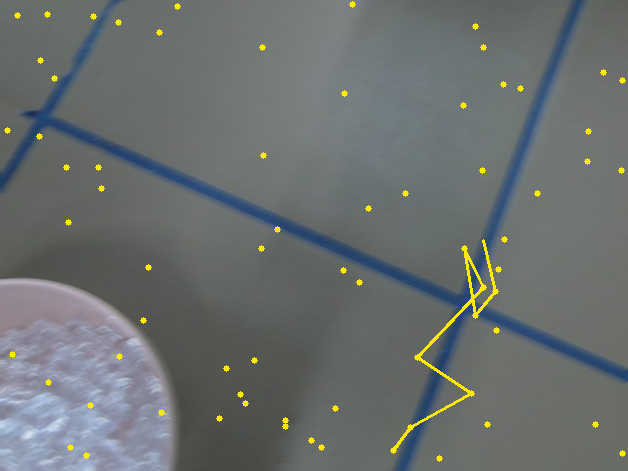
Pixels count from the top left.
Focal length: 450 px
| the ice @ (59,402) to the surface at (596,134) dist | 49.6 cm |
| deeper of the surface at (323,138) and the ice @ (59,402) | the surface at (323,138) |
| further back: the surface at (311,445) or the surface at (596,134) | the surface at (596,134) |
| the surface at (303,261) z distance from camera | 38.4 cm |
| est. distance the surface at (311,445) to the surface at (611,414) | 24.5 cm |
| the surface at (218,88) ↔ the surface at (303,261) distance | 17.7 cm |
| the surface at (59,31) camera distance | 42.0 cm |
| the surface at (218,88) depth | 41.3 cm |
